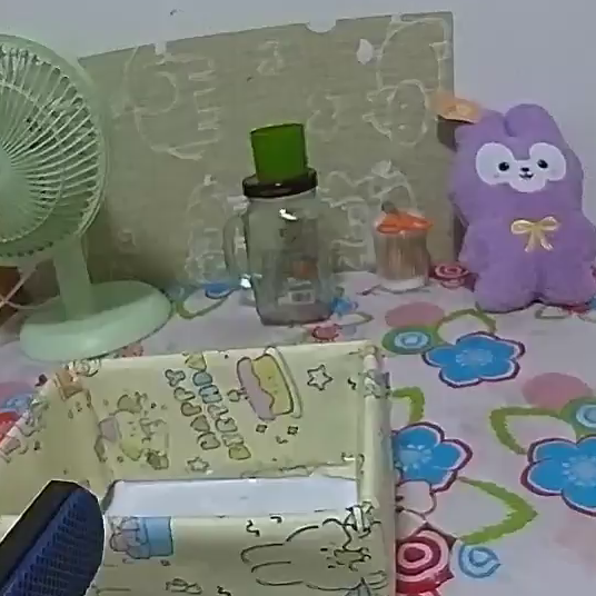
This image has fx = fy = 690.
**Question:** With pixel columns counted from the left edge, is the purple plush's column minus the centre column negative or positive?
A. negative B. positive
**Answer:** B

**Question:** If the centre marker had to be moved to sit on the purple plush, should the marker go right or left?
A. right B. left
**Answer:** A

